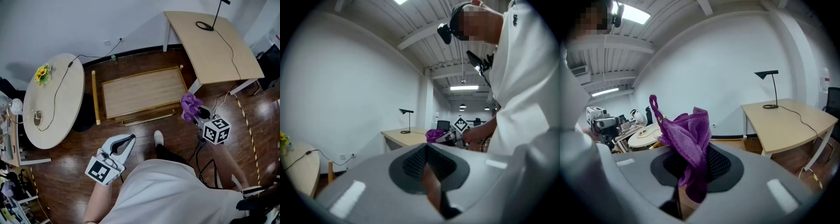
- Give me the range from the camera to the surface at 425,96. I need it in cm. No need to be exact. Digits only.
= 209
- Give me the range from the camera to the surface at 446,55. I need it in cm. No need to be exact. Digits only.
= 150
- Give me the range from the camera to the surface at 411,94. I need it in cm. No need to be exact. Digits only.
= 179
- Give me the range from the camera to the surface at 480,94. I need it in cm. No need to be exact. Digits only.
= 330
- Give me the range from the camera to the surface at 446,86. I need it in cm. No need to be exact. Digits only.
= 359
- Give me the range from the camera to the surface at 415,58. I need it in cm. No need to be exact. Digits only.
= 166
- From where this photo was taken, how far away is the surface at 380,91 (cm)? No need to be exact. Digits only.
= 109
